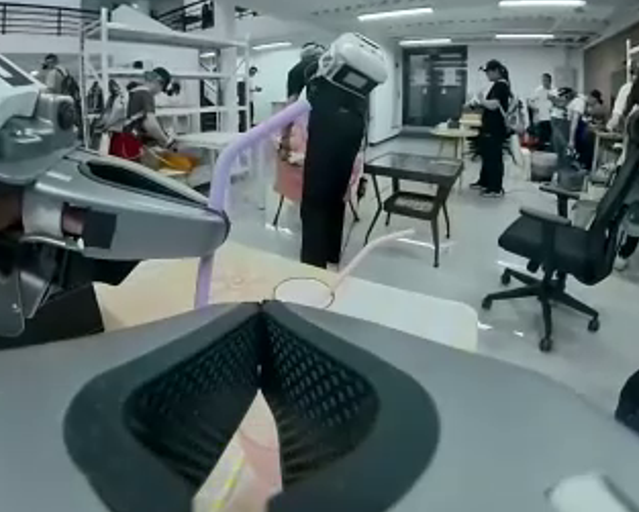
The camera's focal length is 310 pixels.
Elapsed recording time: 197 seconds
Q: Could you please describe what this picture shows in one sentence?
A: A gripper is in the foreground over a light-coloured table with a bent purple tube and a pale pink one, in a bright room with people, shelves, a dark table and a black office chair in the background.
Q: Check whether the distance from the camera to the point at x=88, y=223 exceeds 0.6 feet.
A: No.
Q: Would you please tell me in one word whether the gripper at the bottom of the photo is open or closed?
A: Closed
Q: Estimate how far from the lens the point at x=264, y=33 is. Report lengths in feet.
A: It's roughly 14.0 feet from the lens.
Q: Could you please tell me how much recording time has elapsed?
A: The elapsed recording time is 197 seconds.
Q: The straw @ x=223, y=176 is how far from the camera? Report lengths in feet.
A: Approximately 0.5 feet.
